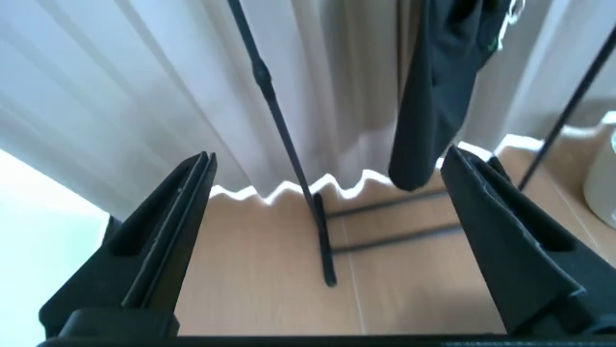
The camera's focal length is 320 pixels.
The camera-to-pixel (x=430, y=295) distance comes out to 1.15m.
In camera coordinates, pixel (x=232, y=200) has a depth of 1.62m.
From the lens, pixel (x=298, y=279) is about 1.29m away.
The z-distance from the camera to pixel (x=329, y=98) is 1.01m.
